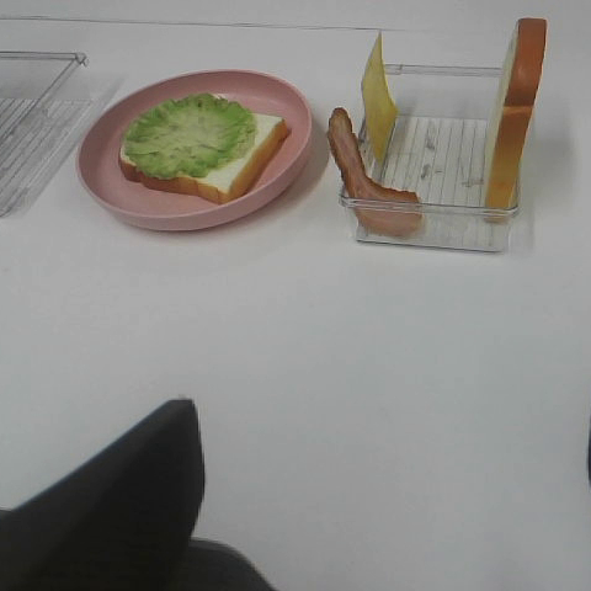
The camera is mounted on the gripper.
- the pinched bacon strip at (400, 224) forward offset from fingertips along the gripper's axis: 34.6 cm
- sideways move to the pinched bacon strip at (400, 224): Right: 1.9 cm
